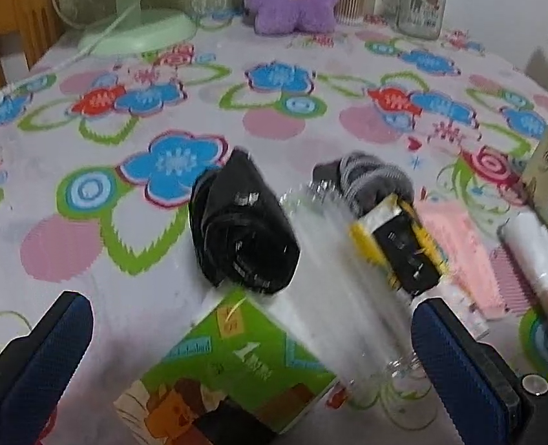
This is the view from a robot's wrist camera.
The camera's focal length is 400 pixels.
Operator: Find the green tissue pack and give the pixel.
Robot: column 231, row 385
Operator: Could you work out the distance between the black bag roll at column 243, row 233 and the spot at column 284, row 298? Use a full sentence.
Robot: A straight line from the black bag roll at column 243, row 233 to the spot at column 284, row 298 would be 4.8 centimetres long.
